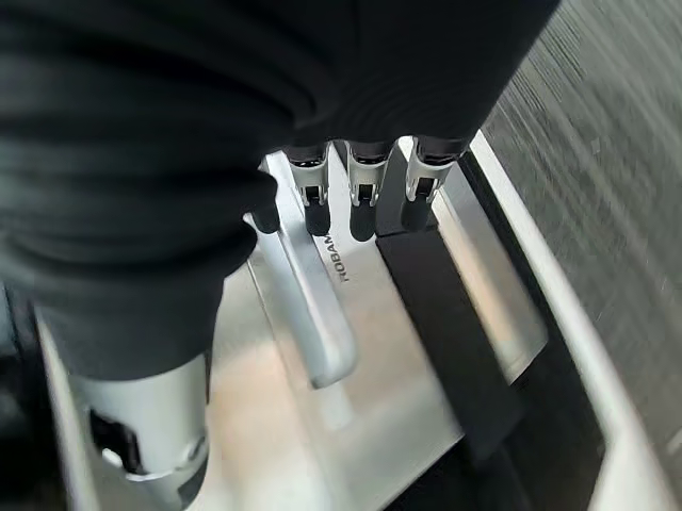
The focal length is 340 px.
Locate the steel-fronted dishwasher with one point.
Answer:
(425,320)

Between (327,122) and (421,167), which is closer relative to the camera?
(327,122)

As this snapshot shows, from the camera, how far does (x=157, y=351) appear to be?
61 millimetres

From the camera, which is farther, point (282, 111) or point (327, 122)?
point (327, 122)

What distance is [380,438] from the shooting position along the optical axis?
207mm

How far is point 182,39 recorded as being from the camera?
4.1cm

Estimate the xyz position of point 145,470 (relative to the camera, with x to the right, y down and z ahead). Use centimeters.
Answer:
(-3.9, 4.3, 7.4)

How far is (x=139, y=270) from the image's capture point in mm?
52

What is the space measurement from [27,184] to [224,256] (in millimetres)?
28

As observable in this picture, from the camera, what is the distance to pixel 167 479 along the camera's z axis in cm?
7.7

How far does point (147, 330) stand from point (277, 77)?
47 mm

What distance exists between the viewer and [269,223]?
159 millimetres

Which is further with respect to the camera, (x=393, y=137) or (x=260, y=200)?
(x=393, y=137)

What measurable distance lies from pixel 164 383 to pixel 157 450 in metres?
0.020

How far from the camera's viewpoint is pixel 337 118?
0.077 metres

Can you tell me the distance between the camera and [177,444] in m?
0.075

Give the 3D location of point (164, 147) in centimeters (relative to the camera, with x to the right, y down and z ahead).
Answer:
(-2.2, -1.7, 4.6)

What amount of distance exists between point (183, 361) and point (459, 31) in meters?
0.078
